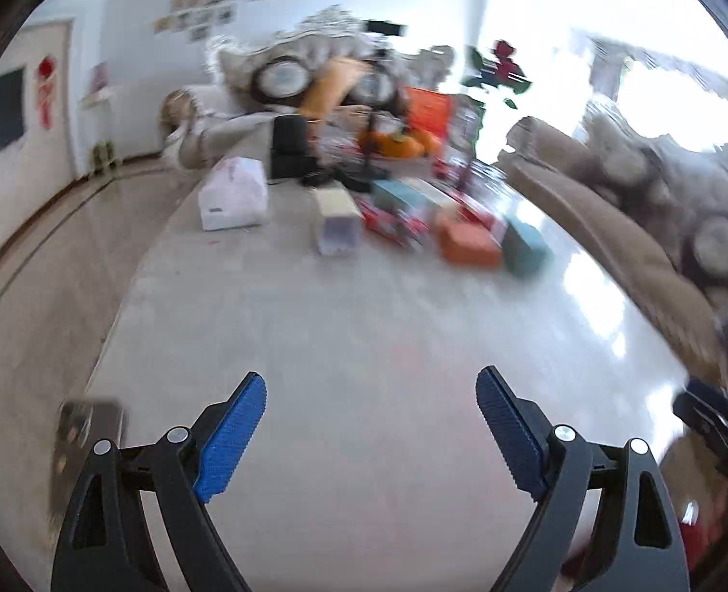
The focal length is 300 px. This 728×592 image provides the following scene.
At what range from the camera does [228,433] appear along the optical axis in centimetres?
7.7

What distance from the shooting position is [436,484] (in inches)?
6.18

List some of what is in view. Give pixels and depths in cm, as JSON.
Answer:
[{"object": "white carton", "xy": [233, 198], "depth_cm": 34.4}, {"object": "teal box", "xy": [527, 248], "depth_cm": 32.6}, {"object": "white marble table", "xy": [351, 323], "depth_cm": 26.1}, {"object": "orange box", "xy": [469, 243], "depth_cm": 34.4}]

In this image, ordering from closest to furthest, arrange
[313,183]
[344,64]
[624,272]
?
1. [313,183]
2. [344,64]
3. [624,272]

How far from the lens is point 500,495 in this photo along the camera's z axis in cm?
14.9

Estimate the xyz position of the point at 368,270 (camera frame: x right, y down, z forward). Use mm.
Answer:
(4, -27, 323)

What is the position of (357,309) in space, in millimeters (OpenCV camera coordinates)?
(-6, 12, 276)

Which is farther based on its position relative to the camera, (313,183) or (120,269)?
(120,269)

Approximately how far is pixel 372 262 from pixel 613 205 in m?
1.390

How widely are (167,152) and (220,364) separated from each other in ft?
4.741

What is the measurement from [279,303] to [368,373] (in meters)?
0.109

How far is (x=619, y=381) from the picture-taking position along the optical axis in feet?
0.739

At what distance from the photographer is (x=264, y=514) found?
13.1cm

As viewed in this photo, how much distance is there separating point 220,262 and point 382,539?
306 millimetres

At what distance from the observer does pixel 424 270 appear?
0.337 meters

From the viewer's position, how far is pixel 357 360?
0.230 m

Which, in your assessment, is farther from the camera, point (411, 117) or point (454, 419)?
point (411, 117)

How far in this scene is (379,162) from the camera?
22.17 inches
